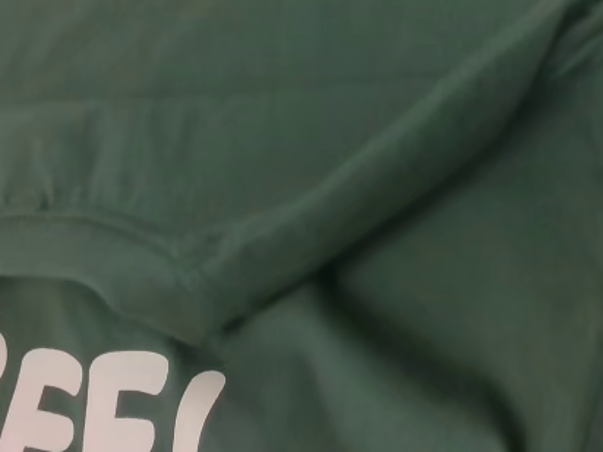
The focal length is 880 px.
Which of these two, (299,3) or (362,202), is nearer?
(362,202)

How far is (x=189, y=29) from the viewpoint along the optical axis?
0.33m

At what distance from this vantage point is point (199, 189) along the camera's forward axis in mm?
304

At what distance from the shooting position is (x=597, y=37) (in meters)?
0.24

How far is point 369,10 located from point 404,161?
0.263ft

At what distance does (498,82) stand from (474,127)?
0.01 meters

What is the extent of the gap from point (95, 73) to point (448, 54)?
0.15m

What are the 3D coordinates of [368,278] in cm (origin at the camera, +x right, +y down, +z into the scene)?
(1.9, 1.5, 25.7)

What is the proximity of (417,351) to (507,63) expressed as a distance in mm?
80

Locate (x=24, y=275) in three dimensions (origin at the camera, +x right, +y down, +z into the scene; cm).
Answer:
(-9.8, 1.8, 32.1)

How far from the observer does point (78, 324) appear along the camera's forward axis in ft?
1.04

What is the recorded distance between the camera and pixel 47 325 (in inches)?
12.81

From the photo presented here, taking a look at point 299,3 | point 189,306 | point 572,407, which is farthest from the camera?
point 299,3

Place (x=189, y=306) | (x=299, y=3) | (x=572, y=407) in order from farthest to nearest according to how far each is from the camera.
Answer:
(x=299, y=3)
(x=189, y=306)
(x=572, y=407)

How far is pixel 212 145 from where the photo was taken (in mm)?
307

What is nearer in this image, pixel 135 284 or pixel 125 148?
pixel 135 284

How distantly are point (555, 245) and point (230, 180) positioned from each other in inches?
4.52

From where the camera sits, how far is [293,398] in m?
0.26

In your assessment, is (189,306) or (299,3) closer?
(189,306)

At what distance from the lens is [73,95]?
1.166 feet

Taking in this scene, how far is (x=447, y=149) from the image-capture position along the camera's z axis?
231mm

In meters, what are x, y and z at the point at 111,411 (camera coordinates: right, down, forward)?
(-0.062, 0.061, 0.295)

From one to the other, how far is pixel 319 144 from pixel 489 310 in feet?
0.27
